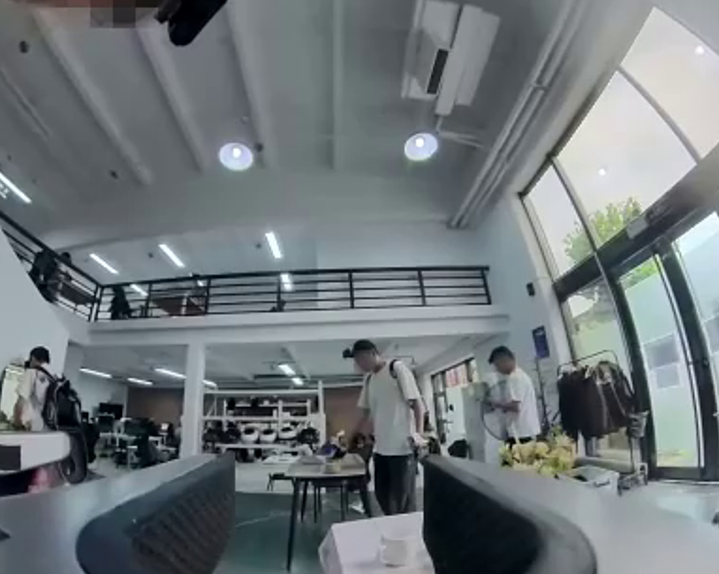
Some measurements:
Between the spot at pixel (262, 559) and the cup at (396, 550), which is nearer the lens?
Answer: The cup at (396, 550).
Range to the spot at pixel (279, 130)?
Answer: Approx. 4.87 m.
How far does the spot at pixel (234, 175) lie from the point of view of this shot?
Answer: Approx. 5.46 m.
What's the camera's distance to the spot at pixel (200, 392)?
Answer: Approx. 3.68 m.
